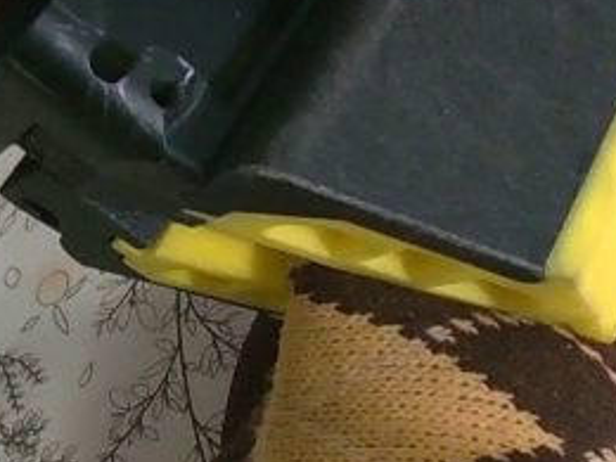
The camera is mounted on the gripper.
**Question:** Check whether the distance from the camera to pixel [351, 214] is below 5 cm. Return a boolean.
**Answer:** False

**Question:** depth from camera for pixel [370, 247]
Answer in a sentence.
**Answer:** The estimated depth of pixel [370, 247] from the camera is 10.6 cm.

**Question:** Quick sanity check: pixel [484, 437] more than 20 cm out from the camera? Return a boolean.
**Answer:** False

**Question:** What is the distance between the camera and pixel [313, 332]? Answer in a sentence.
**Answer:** In this image, the depth of pixel [313, 332] is roughly 11.4 cm.

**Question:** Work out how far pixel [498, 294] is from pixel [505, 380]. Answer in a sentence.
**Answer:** Pixel [498, 294] and pixel [505, 380] sit about 1.0 cm from each other.

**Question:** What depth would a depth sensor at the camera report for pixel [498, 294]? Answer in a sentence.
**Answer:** The depth of pixel [498, 294] is 10.8 cm.

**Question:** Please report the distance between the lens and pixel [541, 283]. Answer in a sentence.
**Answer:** In this image, the depth of pixel [541, 283] is roughly 10.4 cm.

